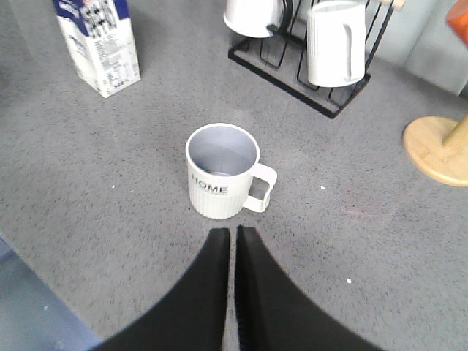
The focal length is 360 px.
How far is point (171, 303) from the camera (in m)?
0.072
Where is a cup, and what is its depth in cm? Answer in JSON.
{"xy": [221, 153], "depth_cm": 45.1}
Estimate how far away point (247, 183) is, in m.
0.415
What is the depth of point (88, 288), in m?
0.390
